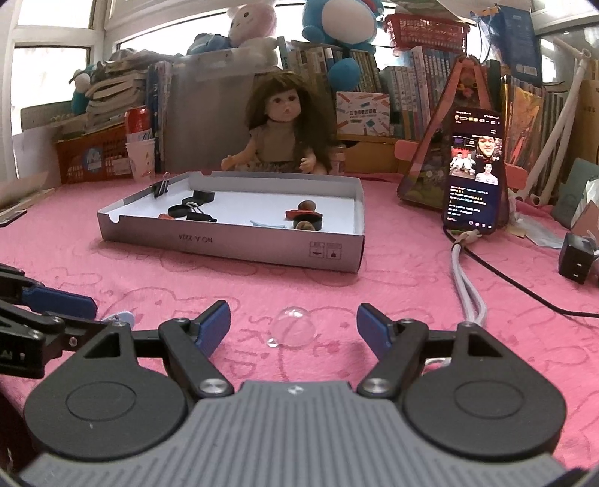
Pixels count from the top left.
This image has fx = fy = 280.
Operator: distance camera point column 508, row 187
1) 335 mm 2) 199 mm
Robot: 1
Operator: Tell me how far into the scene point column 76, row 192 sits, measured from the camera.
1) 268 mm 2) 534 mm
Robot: 2
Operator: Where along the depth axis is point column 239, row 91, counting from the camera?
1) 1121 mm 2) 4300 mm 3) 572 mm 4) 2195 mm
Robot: 3
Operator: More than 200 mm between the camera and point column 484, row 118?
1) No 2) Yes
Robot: 2
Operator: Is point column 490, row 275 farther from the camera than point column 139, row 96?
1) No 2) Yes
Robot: 1
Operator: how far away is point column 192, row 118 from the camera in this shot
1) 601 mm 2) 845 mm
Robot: 1
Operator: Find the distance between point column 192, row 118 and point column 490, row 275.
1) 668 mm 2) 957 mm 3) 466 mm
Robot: 1
